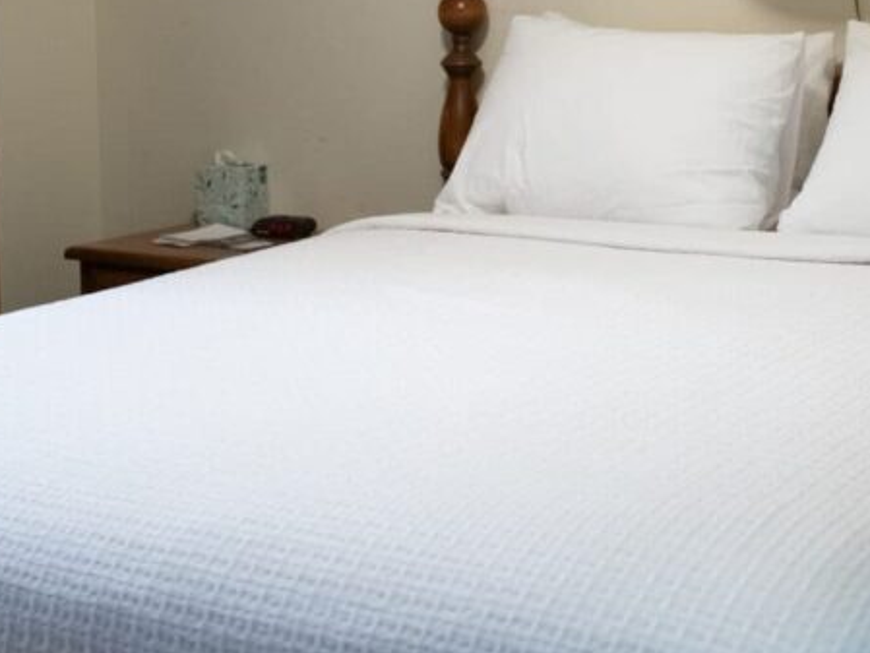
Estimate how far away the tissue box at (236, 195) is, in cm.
390.2
